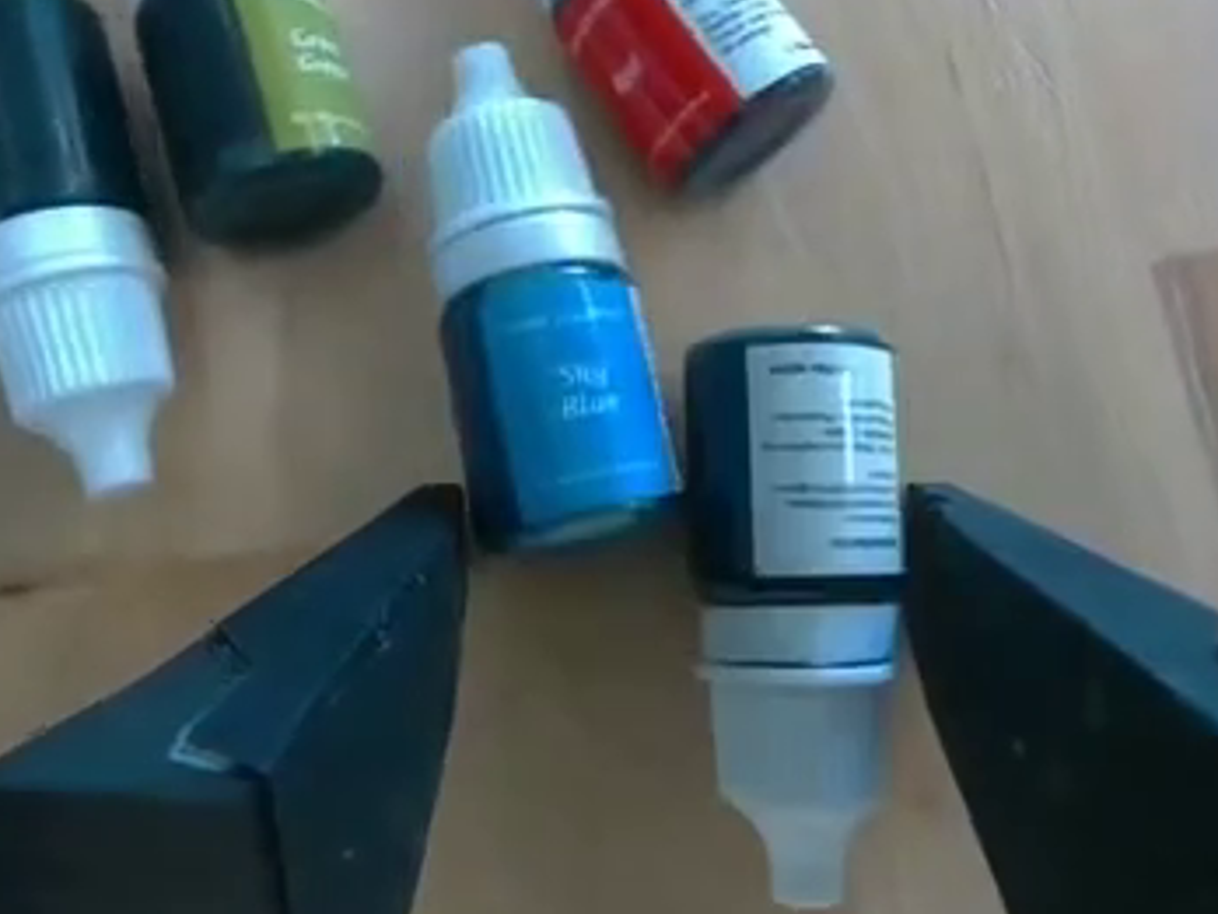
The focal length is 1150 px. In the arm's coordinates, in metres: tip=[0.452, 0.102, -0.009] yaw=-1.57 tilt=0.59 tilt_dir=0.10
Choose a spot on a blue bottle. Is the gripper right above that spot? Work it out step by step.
Blue bottle: pixel (547, 376)
Spot straight below the gripper: (712, 551)
Gap right in the image: about -0.014 m
Gap up in the image: about 0.013 m
Image right, in the arm's axes = (cos(yaw), sin(yaw)) = (cos(-1.57), sin(-1.57)) = (0.001, -1.000)
Image up, in the arm's axes = (-sin(yaw), cos(yaw)) = (1.000, 0.001)
Move = gap right * image right + gap up * image up = -0.014 * (0.001, -1.000) + 0.013 * (1.000, 0.001) = (0.013, 0.014) m
Goal = tip + move = (0.452, 0.102) + (0.013, 0.014) = (0.465, 0.116) m
Length of the move = sqrt(0.013^2 + 0.014^2) = 0.019 m
Lined up (within 0.02 m)? 0.019 < 0.02, so yes
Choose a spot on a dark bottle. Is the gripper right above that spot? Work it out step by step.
Dark bottle: pixel (799, 516)
Spot straight below the gripper: (712, 551)
Gap right in the image: about 0.006 m
Gap up in the image: about 0.002 m
Image right, in the arm's axes = (cos(yaw), sin(yaw)) = (cos(-1.57), sin(-1.57)) = (0.001, -1.000)
Image up, in the arm's axes = (-sin(yaw), cos(yaw)) = (1.000, 0.001)
Move = gap right * image right + gap up * image up = 0.006 * (0.001, -1.000) + 0.002 * (1.000, 0.001) = (0.002, -0.006) m
Goal = tip + move = (0.452, 0.102) + (0.002, -0.006) = (0.454, 0.096) m
Length of the move = sqrt(0.002^2 + (-0.006)^2) = 0.006 m
Lined up (within 0.02 m)? 0.006 < 0.02, so yes
